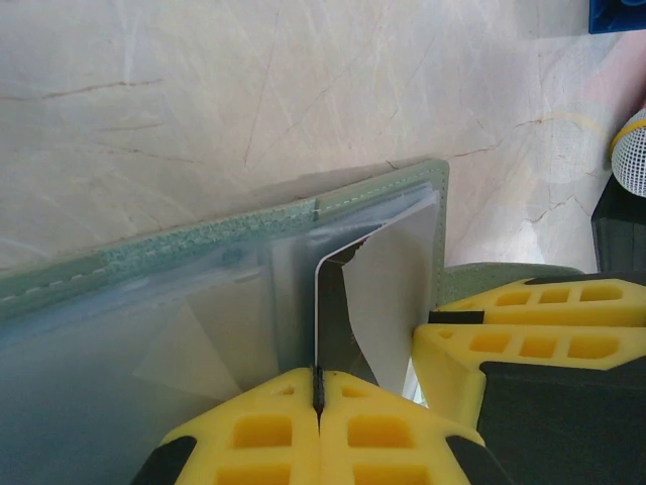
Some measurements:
depth check: the spot at [508, 16] vs the spot at [286, 199], which is farther
Answer: spot at [508, 16]
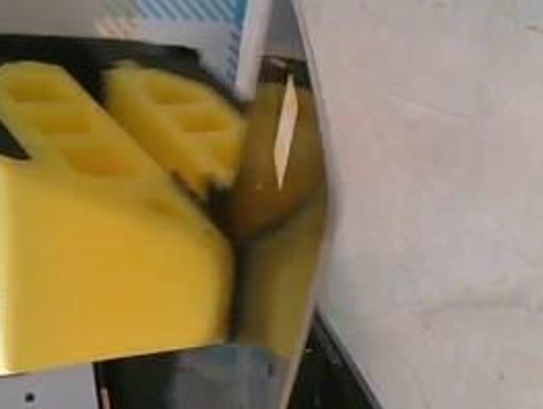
depth check: the spot at [102, 232] vs the spot at [387, 34], which is farther
Answer: spot at [387, 34]
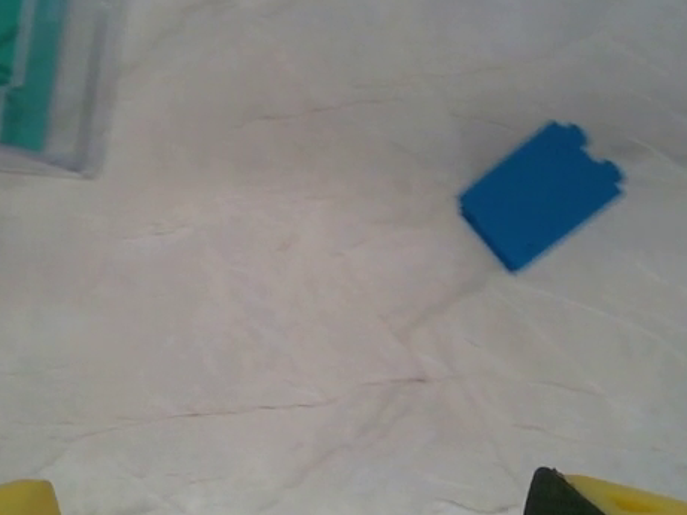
depth check: the spot at [231, 301] vs the spot at [574, 439], which is farther
Answer: spot at [231, 301]
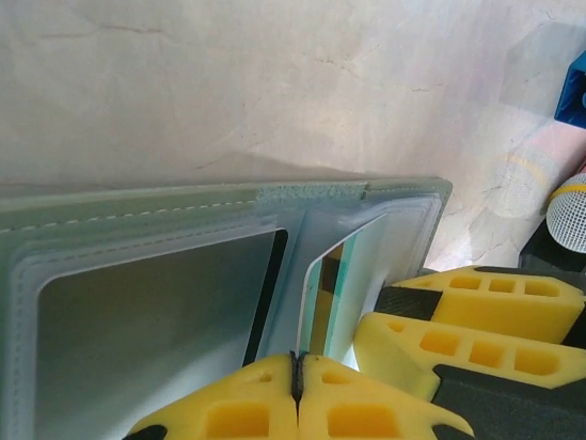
depth check: the spot at [137, 431] vs the spot at [438, 378], which is farther
Answer: spot at [438, 378]
